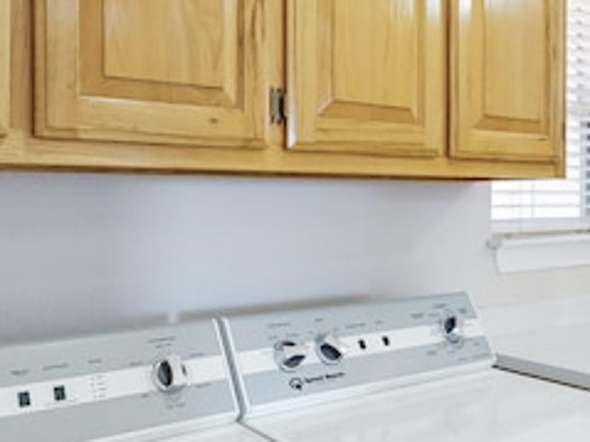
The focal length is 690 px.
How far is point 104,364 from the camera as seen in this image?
120cm

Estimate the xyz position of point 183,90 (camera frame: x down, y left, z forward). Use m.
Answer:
(-0.22, 0.19, 1.12)

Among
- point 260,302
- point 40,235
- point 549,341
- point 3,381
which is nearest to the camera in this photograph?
point 3,381

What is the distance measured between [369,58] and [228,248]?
528 millimetres

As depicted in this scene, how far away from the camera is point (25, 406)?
1102mm

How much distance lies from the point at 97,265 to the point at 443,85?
2.69ft

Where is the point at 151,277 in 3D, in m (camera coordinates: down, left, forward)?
(0.12, 0.31, 1.45)

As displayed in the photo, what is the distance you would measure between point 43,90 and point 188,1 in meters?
0.29

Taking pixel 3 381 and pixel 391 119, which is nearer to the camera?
pixel 3 381

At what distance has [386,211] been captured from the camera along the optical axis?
186 centimetres

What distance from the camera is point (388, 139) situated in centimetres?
140

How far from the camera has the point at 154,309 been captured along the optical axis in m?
1.45

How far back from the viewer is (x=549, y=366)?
5.96 ft

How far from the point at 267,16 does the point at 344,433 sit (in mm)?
770

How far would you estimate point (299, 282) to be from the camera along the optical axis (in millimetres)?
1694

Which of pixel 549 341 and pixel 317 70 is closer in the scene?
pixel 317 70

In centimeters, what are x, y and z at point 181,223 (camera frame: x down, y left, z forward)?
(0, 25, 149)

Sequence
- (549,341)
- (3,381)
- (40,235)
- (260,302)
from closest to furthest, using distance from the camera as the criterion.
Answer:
(3,381), (40,235), (260,302), (549,341)

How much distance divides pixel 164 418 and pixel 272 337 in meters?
0.29

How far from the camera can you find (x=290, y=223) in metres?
1.67

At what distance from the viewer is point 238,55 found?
118 cm

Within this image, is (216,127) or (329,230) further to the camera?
(329,230)

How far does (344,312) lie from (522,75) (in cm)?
70
